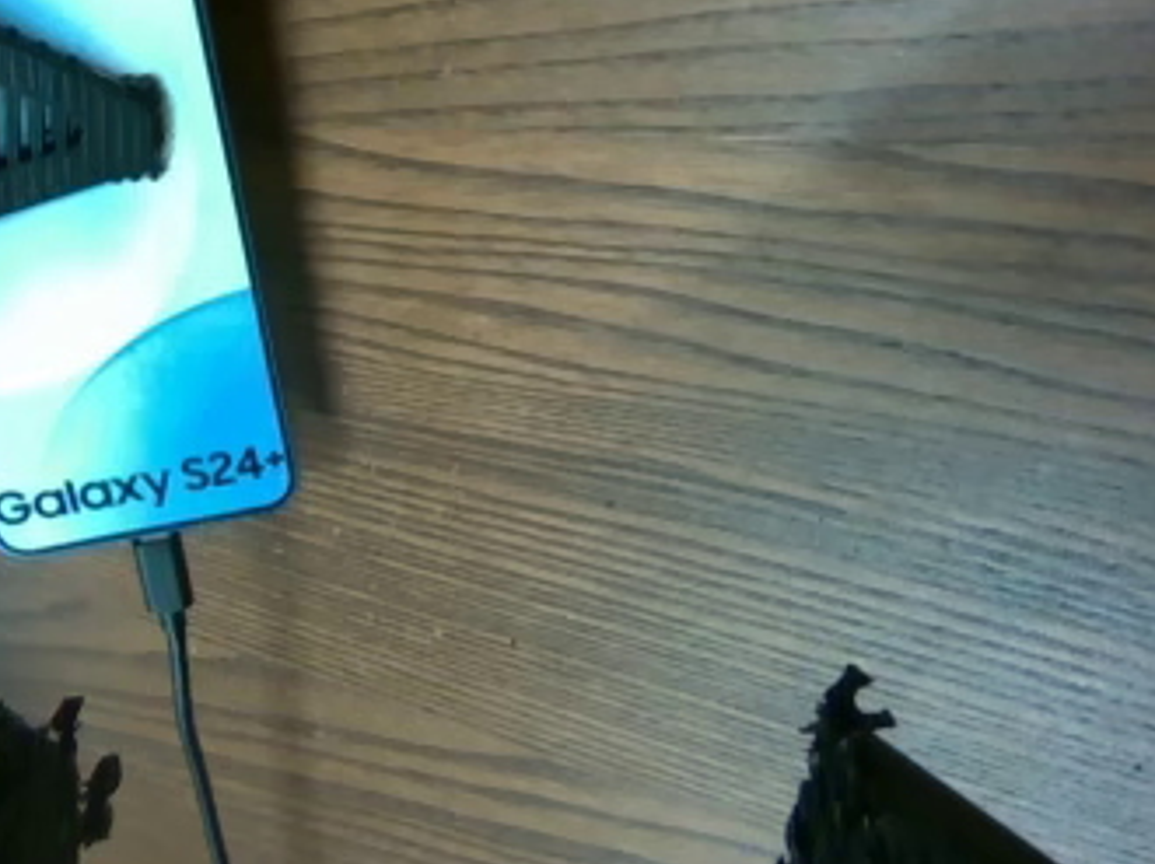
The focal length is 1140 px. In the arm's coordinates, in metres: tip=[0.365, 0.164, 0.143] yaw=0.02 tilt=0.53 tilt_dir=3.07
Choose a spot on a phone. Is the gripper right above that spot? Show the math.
Phone: pixel (85, 299)
Where the gripper would land: (852, 290)
Gap right in the image ≈ -0.154 m
Gap up in the image ≈ -0.014 m
Image right, in the arm's axes = (cos(yaw), sin(yaw)) = (cos(0.02), sin(0.02)) = (1.000, 0.020)
Image up, in the arm's axes = (-sin(yaw), cos(yaw)) = (-0.020, 1.000)
Move = gap right × image right + gap up × image up = -0.154 × (1.000, 0.020) + (-0.014) × (-0.020, 1.000) = (-0.154, -0.017) m
Goal = tip + move = (0.365, 0.164) + (-0.154, -0.017) = (0.211, 0.147) m
Length of the move = √((-0.154)² + (-0.017)²) = 0.155 m
Lined up (within 0.02 m)? 0.155 ≥ 0.02, so no
